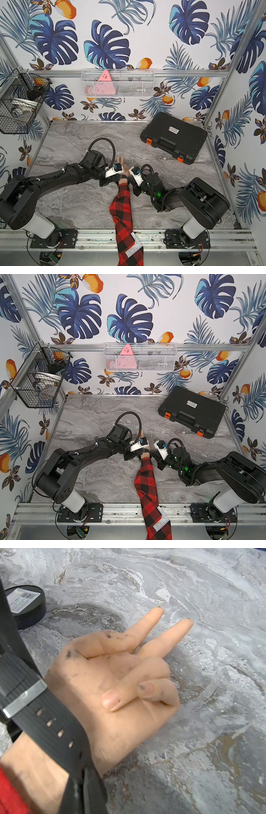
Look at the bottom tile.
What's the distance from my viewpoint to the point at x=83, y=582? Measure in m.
0.327 metres.
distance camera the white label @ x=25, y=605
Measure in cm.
24.3 centimetres.
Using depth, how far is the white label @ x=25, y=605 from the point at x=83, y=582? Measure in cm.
12.0 centimetres.
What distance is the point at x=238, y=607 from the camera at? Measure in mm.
308 millimetres.
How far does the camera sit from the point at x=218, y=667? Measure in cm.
23.7 centimetres.
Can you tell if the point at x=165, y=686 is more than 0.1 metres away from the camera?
Yep.
